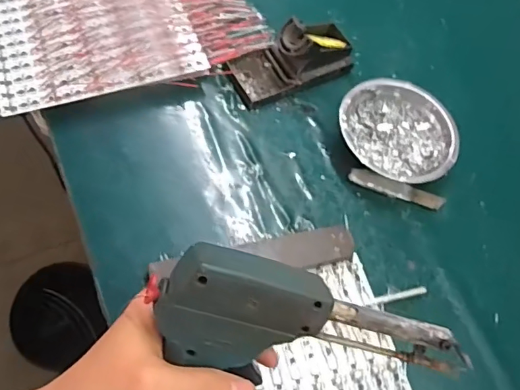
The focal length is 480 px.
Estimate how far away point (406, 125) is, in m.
0.54
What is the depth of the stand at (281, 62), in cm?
57.7
